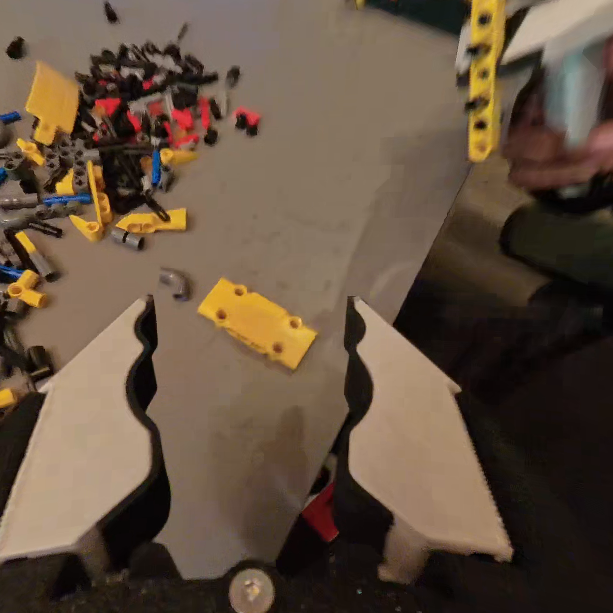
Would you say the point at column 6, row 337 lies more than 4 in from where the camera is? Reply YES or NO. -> YES
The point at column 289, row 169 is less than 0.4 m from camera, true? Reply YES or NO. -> YES
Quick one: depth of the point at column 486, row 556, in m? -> Around 0.062 m
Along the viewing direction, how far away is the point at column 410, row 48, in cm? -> Around 35.1 cm
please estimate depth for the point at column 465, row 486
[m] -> Around 0.072 m
